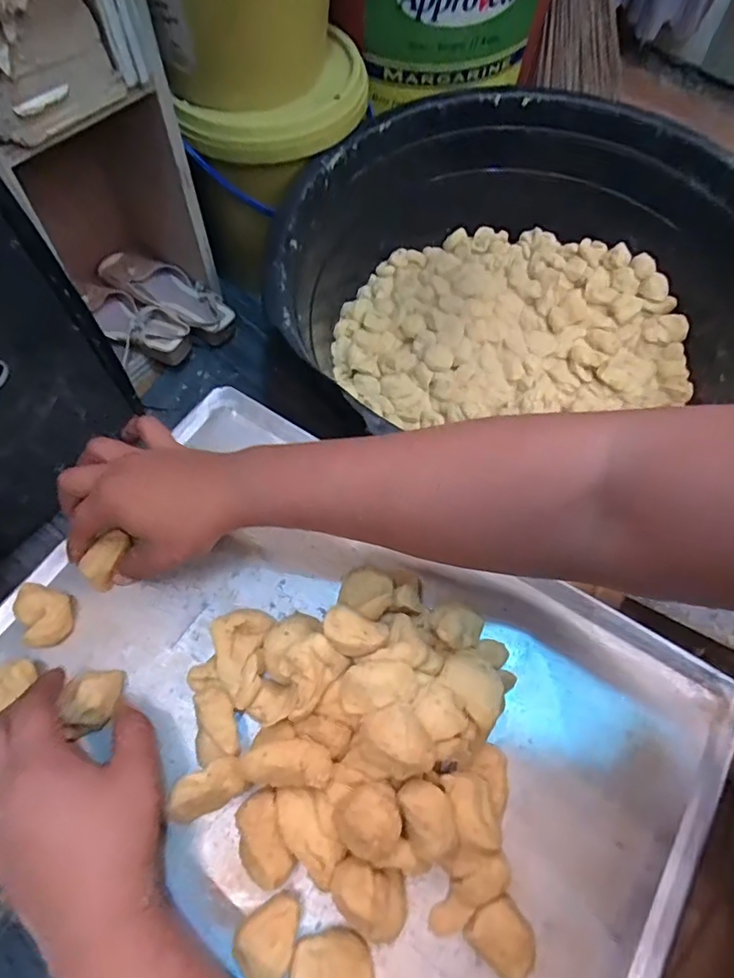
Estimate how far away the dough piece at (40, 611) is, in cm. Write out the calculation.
Edges: (41, 584), (41, 648)
Real span across the line of sight ≈ 4.3 cm
Apparent span = 648 - 584 = 64 px
Focal length ≈ 560 px
Depth = focal length * real span / apparent span = 560 * 4.3 / 64 = 37.6 cm
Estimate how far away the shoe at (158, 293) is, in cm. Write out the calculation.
Edges: (110, 255), (225, 330)
Real span across the line of sight ≈ 22.4 cm
Apparent span = sqrt((225 - 110)^2 + (330 - 255)^2) = 137 px
Depth = focal length * real span / apparent span = 560 * 22.4 / 137 = 91.6 cm
